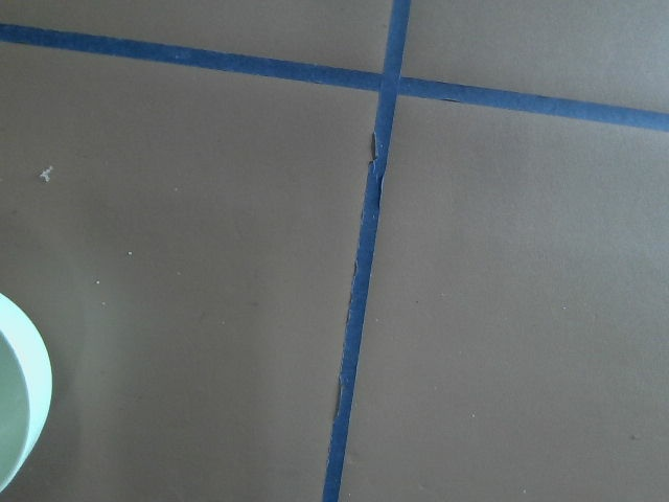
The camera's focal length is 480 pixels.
Depth estimate for the spot at (x=108, y=52), please.
(A) 2.7in
(B) 10.7in
(C) 5.4in
(B) 10.7in
Give the depth of the spot at (x=326, y=35) relative to the camera.
(A) 10.7in
(B) 7.2in
(A) 10.7in
Give the 3D distance separating the spot at (x=88, y=300) and the spot at (x=627, y=428).
(A) 25.2in
(B) 13.4in
(C) 7.2in
(D) 3.8in
(B) 13.4in
please estimate depth for the spot at (x=88, y=300)
(A) 5.4in
(B) 11.4in
(B) 11.4in
The spot at (x=326, y=35) from the spot at (x=108, y=52), distance?
(A) 4.9in
(B) 2.8in
(C) 1.6in
(A) 4.9in
Along the viewing direction, how far away is the spot at (x=627, y=428)?
(A) 32.4in
(B) 11.9in
(C) 19.6in
(B) 11.9in
